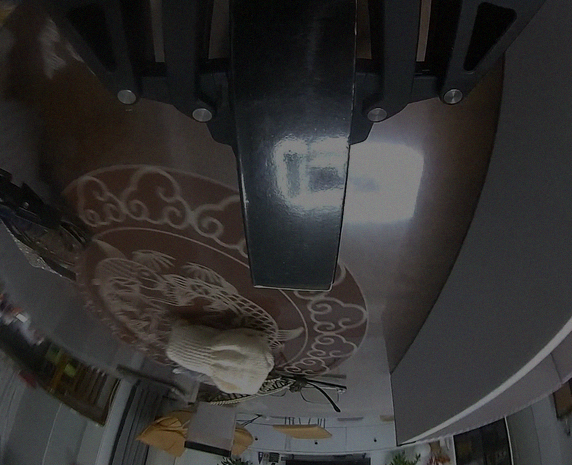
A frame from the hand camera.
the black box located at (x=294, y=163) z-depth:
0.083 meters
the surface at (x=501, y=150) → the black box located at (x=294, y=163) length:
0.120 meters
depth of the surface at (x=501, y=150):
0.100 meters
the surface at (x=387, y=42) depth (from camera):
0.048 meters
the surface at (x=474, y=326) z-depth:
0.123 meters
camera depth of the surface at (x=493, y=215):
0.113 meters
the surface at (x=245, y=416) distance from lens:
2.077 meters
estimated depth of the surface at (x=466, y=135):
0.110 meters
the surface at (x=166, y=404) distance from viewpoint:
2.273 meters
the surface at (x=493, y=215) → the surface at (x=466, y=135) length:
0.049 meters
